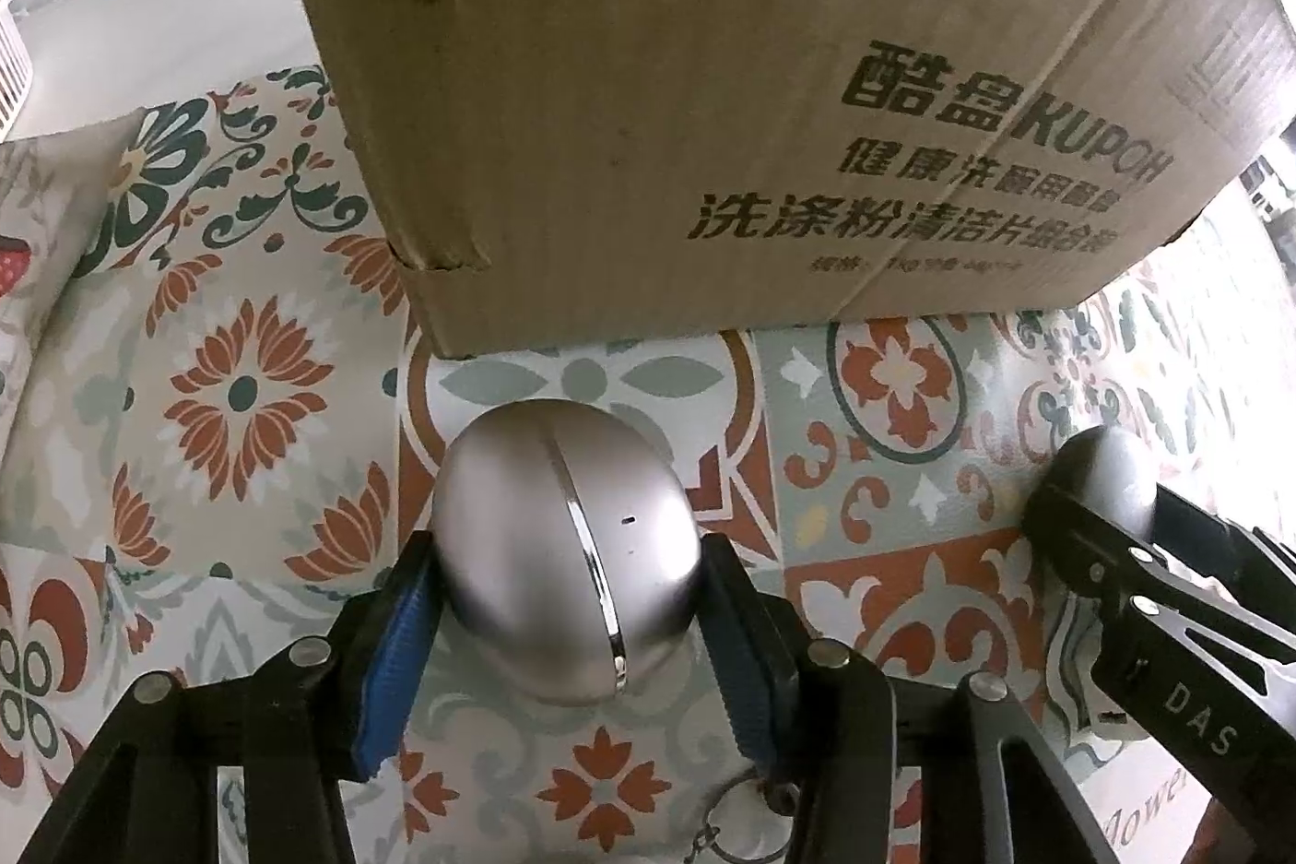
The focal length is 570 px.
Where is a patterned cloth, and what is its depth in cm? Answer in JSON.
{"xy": [241, 394], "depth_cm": 13.6}
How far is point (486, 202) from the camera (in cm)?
8.1
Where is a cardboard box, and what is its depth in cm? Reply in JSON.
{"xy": [666, 52], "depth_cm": 5.7}
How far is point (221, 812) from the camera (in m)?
0.097
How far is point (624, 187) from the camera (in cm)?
8.1
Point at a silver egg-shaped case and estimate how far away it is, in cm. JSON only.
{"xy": [564, 550], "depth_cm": 9.0}
